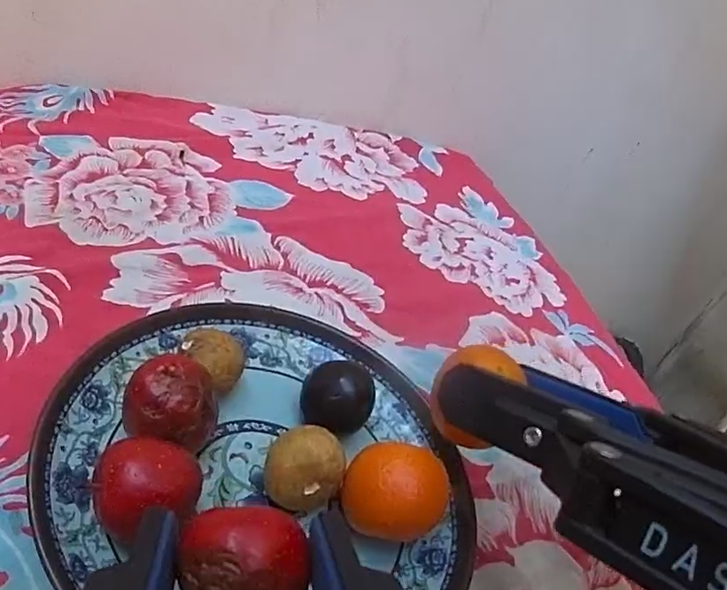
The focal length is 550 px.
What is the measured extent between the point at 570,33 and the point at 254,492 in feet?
1.593

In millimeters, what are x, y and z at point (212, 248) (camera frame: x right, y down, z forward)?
(-71, -23, 252)

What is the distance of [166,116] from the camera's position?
344 mm

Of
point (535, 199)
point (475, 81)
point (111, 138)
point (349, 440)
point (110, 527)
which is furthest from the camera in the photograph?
point (535, 199)

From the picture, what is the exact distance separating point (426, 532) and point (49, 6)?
37.0cm

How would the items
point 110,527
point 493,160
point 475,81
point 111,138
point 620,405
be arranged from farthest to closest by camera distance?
point 493,160 → point 475,81 → point 111,138 → point 620,405 → point 110,527

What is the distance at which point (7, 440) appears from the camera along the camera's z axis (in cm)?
14.2

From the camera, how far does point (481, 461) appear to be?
218 millimetres

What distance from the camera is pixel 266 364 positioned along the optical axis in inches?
8.06

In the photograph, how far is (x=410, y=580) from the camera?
6.28 inches

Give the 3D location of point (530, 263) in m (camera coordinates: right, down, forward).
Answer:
(0.125, -0.027, 0.392)

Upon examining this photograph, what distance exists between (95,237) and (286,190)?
0.127 meters

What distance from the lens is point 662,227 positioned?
0.710 meters

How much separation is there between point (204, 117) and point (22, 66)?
0.136 meters

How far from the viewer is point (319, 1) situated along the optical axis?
35.9cm

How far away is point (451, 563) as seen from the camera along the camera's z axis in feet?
0.541

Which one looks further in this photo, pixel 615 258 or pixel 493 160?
pixel 615 258

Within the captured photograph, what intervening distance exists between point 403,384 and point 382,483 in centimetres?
6.5

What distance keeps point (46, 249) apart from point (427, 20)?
0.338 m

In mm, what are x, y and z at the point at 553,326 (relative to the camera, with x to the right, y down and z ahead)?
(124, 16, 336)

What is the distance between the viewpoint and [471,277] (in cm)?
33.4

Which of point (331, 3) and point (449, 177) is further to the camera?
point (449, 177)
